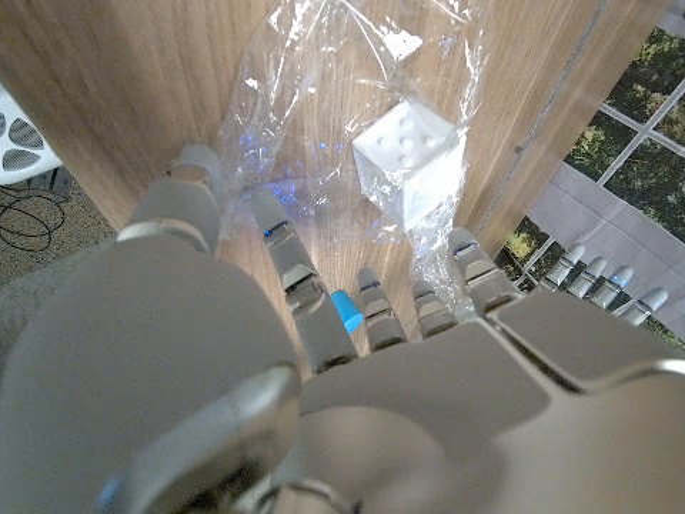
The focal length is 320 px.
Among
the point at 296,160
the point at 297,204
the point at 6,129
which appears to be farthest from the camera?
the point at 6,129

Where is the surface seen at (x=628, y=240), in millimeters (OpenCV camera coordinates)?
(568, -30, 623)

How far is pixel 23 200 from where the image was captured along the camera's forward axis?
87.5 centimetres

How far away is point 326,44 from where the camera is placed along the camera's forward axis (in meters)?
0.161

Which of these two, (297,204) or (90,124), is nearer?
(90,124)

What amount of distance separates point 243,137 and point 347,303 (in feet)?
0.731

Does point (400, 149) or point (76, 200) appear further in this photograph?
point (76, 200)

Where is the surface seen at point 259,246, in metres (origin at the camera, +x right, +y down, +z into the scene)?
(-0.059, -0.007, 0.225)

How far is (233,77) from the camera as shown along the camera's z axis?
14.3 cm

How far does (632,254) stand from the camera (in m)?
0.627

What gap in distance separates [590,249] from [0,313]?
5.115ft

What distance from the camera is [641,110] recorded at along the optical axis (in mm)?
528

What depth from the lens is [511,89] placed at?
1.031 ft

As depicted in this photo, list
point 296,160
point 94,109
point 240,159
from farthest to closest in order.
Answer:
point 296,160
point 240,159
point 94,109

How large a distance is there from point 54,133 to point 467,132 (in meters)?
0.309

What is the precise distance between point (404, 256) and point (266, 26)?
321mm

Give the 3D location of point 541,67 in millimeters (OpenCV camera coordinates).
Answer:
(205, -179, 328)

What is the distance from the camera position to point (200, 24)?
12.3 cm

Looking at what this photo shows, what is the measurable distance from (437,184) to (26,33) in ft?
0.651

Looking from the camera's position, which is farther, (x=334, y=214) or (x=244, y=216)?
(x=334, y=214)

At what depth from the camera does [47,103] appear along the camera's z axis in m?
0.110

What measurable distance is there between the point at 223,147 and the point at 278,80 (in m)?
0.041

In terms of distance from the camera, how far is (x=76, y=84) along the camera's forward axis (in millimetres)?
112
